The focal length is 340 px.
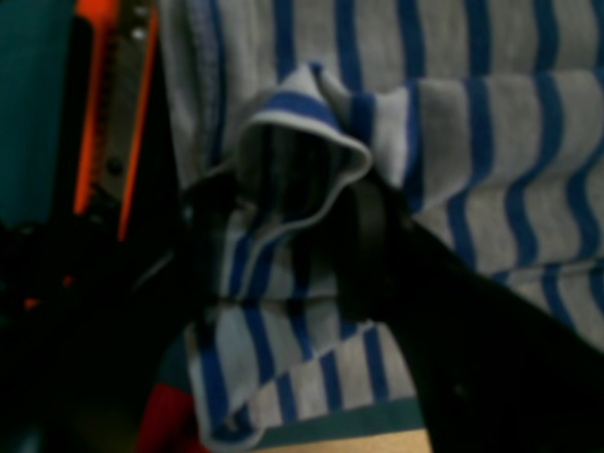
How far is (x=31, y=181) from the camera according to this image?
114mm

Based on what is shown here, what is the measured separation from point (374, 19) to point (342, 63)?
18 millimetres

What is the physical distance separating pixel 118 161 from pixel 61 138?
0.019 metres

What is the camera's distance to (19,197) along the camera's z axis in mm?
115

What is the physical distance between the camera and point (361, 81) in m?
0.110

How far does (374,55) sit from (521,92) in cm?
4.8

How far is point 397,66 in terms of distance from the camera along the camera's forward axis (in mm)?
112

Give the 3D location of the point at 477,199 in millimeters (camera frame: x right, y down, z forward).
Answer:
(61, -9, 120)

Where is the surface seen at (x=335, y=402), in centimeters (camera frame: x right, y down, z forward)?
(1.2, 6.4, 12.5)

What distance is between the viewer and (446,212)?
0.392 feet

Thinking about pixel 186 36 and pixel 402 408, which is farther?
pixel 402 408

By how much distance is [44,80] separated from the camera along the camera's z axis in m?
0.107

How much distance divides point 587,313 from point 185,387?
15.6 centimetres

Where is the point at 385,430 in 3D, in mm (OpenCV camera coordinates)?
(37, 89, 149)

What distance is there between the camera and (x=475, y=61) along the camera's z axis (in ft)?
0.375

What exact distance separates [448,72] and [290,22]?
0.054 m

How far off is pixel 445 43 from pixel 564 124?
4.6 cm

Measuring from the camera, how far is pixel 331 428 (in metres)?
0.147

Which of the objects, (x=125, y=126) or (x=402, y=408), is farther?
(x=402, y=408)

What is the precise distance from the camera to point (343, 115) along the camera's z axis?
0.343ft
